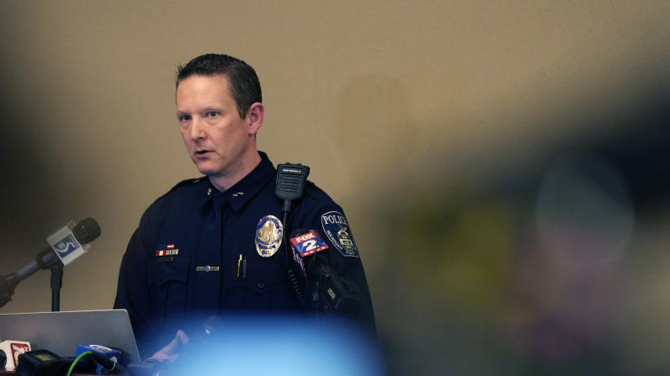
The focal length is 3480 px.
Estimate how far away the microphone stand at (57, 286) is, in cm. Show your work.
Edge pixels: (56, 261), (56, 311)
Actual size across the line of sight ≈ 9.5 cm
Apparent size = 311 - 261 = 50 px
Depth = focal length * actual size / apparent size = 3480 * 9.5 / 50 = 661.2 cm
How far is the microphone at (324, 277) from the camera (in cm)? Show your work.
Edge pixels: (318, 235), (356, 317)
Actual size across the line of sight ≈ 16.1 cm
Apparent size = sqrt((356 - 318)^2 + (317 - 235)^2) = 90 px
Depth = focal length * actual size / apparent size = 3480 * 16.1 / 90 = 622.5 cm
